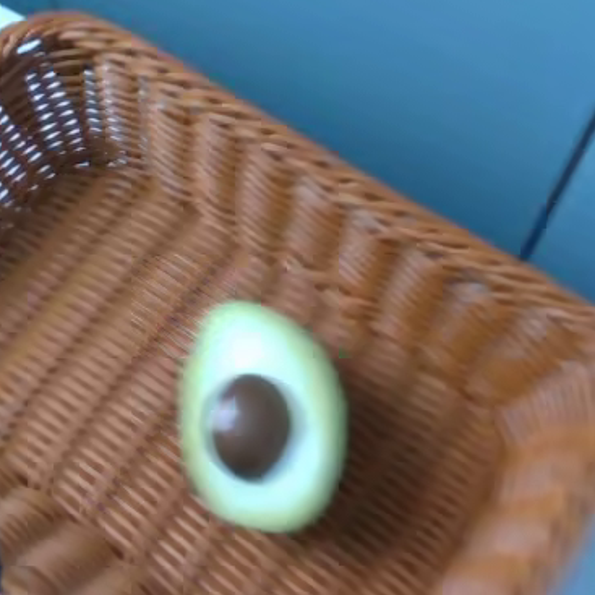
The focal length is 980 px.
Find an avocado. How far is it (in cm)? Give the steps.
Location: (261, 414)
Edges: (262, 305), (262, 530)
Size in the image = 530 - 305 = 225 px
Real size: about 8.4 cm
Distance from the camera = focal length * real size / size in the image = 980 * 8.4 / 225 = 36.6 cm
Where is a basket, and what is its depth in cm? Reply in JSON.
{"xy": [501, 326], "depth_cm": 39.4}
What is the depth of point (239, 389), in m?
0.36
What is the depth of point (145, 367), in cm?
43.9
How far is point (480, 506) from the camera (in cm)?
40.5
